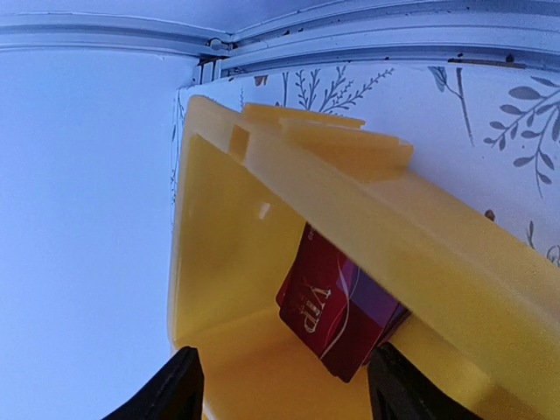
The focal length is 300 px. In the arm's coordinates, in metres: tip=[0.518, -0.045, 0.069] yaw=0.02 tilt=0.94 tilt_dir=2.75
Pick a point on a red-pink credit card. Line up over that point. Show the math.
Red-pink credit card: at (335, 308)
Going straight down, the gripper lands at: (356, 324)
Offset right in the picture ≈ -0.012 m
Offset up in the picture ≈ 0.004 m
Picture right, in the arm's axes = (cos(yaw), sin(yaw)) = (cos(0.02), sin(0.02)) = (1.000, 0.020)
Picture up, in the arm's axes = (-sin(yaw), cos(yaw)) = (-0.020, 1.000)
Move = offset right * picture right + offset up * picture up = -0.012 * (1.000, 0.020) + 0.004 * (-0.020, 1.000) = (-0.012, 0.004) m
Goal = tip + move = (0.518, -0.045) + (-0.012, 0.004) = (0.506, -0.041) m
Length of the move = sqrt((-0.012)^2 + 0.004^2) = 0.013 m
Already lined up (within 0.02 m)? 0.013 < 0.02, so yes
